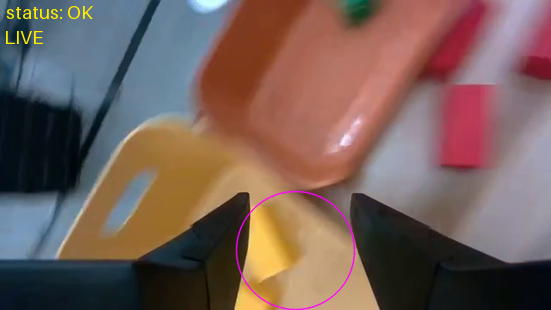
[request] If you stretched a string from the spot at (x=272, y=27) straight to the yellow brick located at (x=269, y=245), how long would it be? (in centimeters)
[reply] 20.2
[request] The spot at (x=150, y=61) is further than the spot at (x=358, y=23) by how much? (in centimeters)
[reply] 11.3
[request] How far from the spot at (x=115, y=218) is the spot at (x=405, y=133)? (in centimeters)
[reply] 25.4
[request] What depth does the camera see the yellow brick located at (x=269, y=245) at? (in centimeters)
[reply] 23.8
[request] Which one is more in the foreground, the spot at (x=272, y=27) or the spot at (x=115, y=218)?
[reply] spot at (x=115, y=218)
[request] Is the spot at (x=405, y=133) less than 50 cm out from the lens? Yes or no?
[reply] Yes.
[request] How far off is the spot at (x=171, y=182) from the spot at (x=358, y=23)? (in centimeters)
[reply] 22.3
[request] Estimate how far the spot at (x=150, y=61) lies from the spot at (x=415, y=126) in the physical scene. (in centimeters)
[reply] 33.3
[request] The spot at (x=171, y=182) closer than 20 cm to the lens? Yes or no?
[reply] No.
